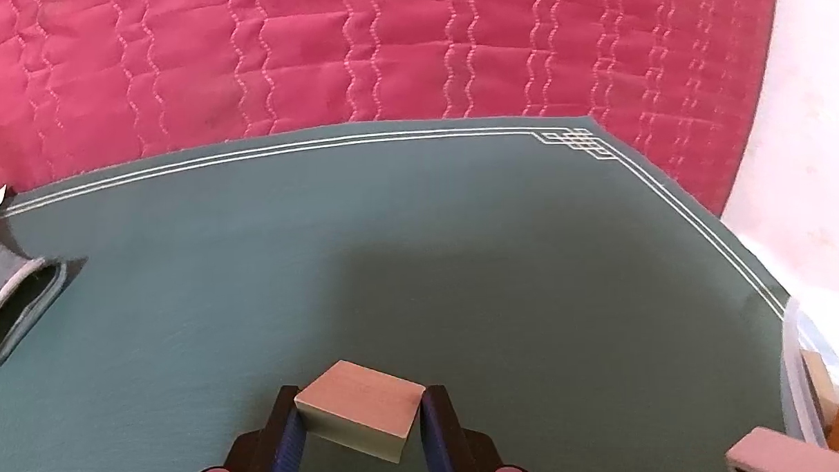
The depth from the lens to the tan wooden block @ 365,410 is eleven centimetres.
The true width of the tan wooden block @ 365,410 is three centimetres.
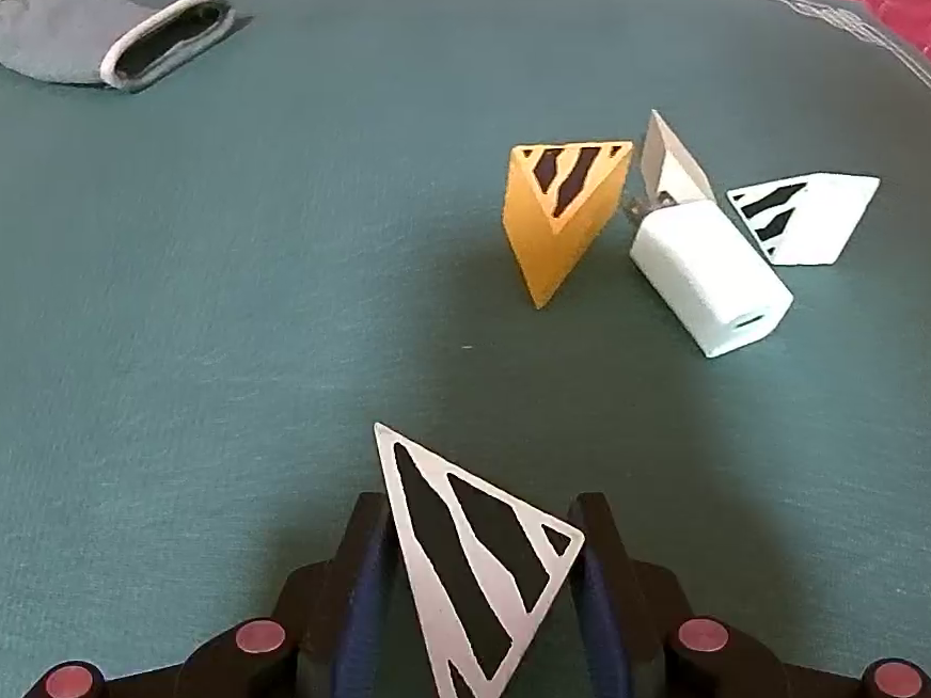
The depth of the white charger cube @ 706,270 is eighteen centimetres.
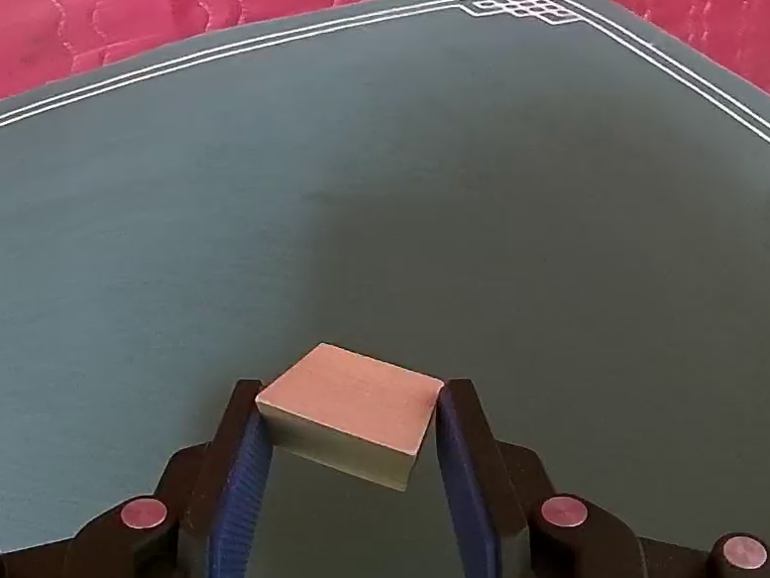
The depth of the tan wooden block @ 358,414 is eleven centimetres.
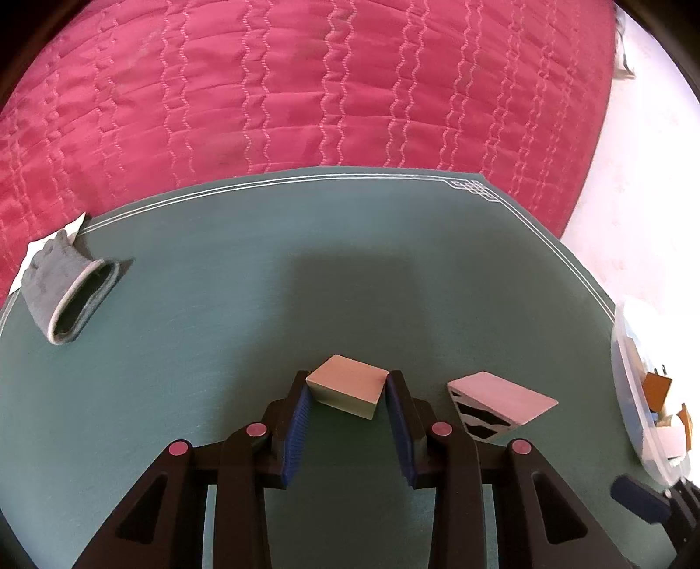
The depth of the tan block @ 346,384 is eleven centimetres.
